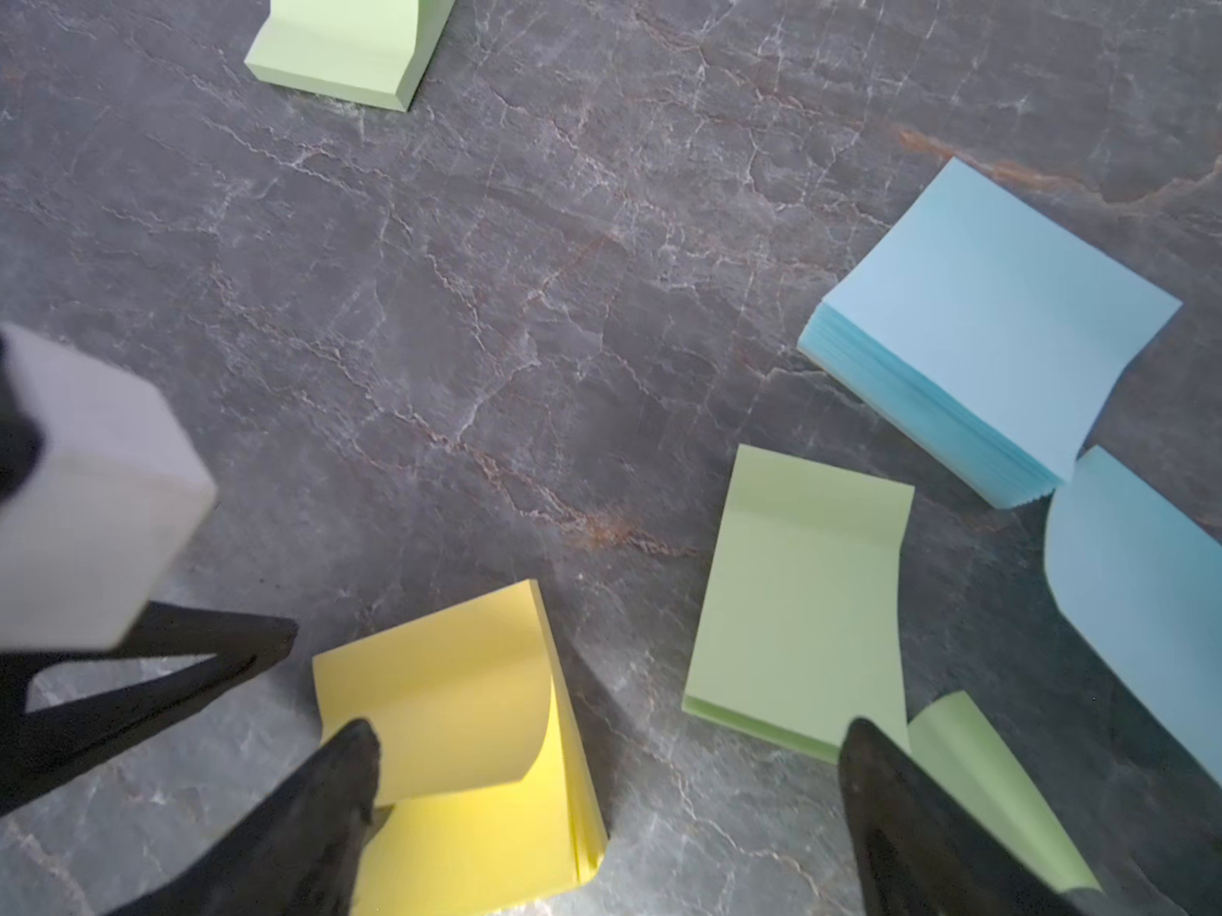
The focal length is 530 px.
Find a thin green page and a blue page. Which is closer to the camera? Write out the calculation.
Thin green page: at (794, 668), depth ~ 13.4 cm
Blue page: at (981, 294), depth ~ 16.2 cm
Depths: 13.4 < 16.2
Answer: thin green page
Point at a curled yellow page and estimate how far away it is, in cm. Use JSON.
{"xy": [492, 837], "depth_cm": 15.2}
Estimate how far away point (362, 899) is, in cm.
15.8
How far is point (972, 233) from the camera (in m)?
0.167
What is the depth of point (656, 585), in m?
0.170
